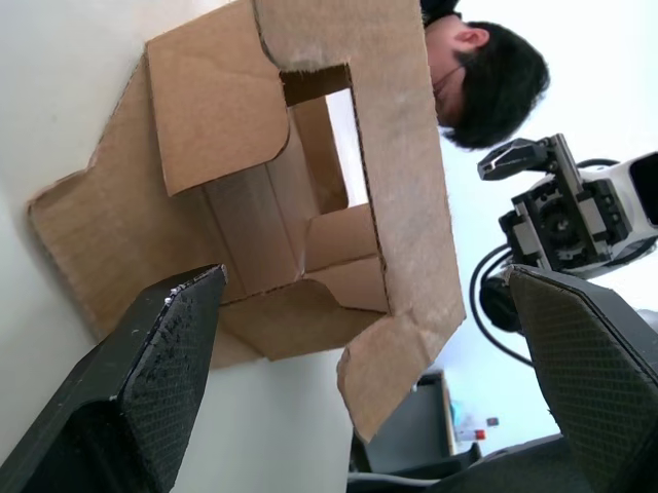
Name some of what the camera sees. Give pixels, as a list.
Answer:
- box (308, 205)

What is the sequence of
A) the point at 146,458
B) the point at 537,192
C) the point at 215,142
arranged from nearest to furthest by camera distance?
the point at 146,458 → the point at 215,142 → the point at 537,192

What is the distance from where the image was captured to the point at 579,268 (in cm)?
24.3

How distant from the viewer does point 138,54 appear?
0.119 metres

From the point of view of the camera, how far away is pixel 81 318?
3.41 inches

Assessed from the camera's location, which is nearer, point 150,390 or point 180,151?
point 150,390

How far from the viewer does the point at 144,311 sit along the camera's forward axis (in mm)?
67

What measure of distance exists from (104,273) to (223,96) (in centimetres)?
4.8

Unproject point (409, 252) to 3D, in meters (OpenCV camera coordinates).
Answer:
(0.019, 0.002, 0.098)

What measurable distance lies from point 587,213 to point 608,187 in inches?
0.68

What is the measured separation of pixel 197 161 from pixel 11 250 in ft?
0.129

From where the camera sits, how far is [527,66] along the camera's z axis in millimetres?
793

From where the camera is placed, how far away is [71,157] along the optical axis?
91 mm

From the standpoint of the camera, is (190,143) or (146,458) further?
(190,143)

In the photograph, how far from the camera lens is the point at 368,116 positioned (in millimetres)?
87

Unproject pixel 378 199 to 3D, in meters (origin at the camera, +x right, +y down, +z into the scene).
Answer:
(0.011, -0.010, 0.089)

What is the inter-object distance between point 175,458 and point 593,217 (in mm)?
242

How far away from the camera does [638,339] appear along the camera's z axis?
62mm
